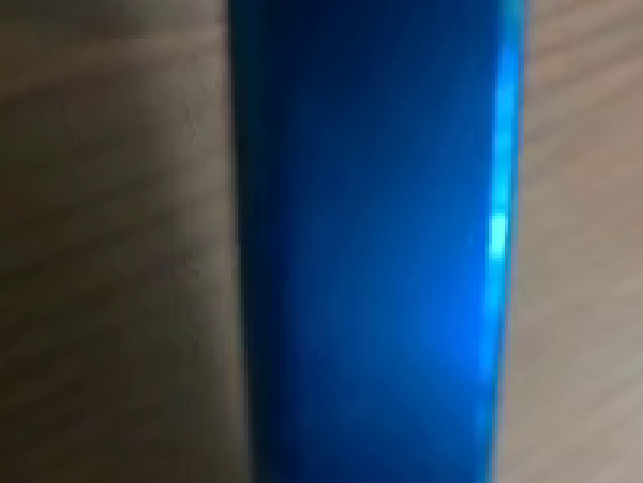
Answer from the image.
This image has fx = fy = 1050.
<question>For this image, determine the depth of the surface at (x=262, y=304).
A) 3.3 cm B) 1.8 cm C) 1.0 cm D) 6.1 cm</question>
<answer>D) 6.1 cm</answer>
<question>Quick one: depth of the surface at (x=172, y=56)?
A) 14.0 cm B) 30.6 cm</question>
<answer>A) 14.0 cm</answer>
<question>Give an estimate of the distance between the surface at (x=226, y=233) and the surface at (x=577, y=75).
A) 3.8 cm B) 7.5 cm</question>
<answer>B) 7.5 cm</answer>
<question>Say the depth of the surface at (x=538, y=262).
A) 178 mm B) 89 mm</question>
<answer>A) 178 mm</answer>
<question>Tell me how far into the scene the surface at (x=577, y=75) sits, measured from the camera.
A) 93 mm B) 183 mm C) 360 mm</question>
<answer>B) 183 mm</answer>
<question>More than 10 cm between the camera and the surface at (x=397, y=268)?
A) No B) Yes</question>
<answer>A) No</answer>
